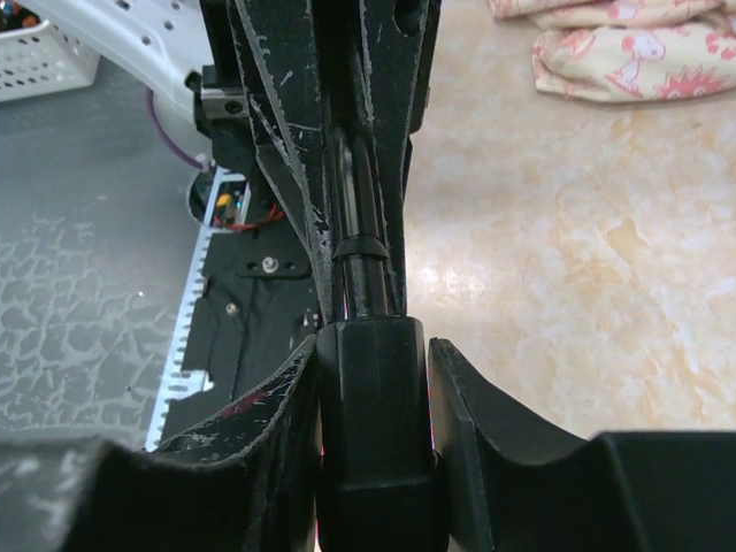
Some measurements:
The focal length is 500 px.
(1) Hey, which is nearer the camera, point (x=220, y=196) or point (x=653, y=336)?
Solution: point (x=653, y=336)
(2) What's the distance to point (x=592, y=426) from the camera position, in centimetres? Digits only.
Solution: 33.9
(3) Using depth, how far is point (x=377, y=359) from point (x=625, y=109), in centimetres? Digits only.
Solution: 44.5
